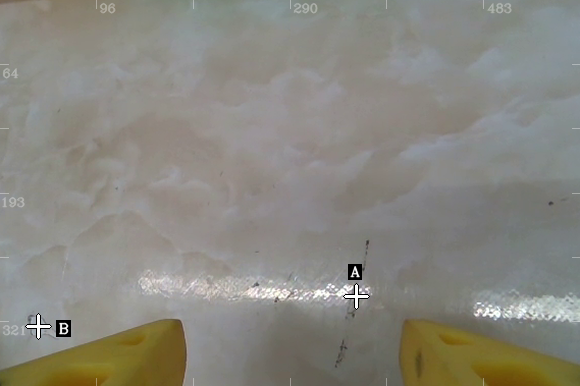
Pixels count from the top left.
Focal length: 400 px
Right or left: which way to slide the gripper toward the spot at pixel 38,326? left
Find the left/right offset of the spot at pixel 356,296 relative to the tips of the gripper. right 1.9 centimetres
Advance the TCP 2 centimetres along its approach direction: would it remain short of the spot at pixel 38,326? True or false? true
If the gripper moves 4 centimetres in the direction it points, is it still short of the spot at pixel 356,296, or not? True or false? false
